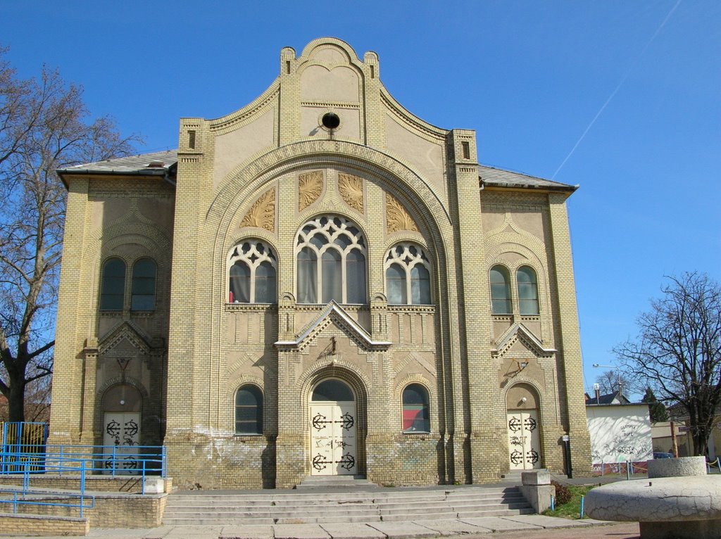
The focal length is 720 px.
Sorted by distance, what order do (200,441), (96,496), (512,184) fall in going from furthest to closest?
(512,184), (200,441), (96,496)

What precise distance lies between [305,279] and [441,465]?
7499mm

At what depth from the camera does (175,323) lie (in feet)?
74.5

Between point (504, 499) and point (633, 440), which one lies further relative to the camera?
point (633, 440)

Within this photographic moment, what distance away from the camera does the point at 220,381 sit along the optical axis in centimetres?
2288

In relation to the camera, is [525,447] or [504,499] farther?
[525,447]

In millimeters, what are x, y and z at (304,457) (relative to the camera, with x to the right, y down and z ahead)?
(-1732, 5827, 22375)

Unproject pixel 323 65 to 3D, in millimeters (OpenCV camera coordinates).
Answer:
(-1329, -7328, 26000)

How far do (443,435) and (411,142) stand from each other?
10.2 metres

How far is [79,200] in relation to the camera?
25.0m

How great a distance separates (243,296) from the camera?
78.7 ft

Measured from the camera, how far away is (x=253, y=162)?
80.6 ft

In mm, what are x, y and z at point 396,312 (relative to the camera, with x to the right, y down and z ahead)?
(1193, 1429, 24266)

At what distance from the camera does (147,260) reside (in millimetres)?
25016

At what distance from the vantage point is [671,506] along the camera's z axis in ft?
32.6

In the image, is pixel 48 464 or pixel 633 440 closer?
pixel 48 464

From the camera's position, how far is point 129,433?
23.5 m

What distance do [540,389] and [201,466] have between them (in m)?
11.8

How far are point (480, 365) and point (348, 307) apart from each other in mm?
4741

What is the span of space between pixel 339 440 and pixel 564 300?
9741 millimetres

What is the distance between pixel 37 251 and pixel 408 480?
1984 cm

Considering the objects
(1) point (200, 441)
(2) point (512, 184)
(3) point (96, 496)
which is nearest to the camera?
(3) point (96, 496)

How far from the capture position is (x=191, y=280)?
23141mm
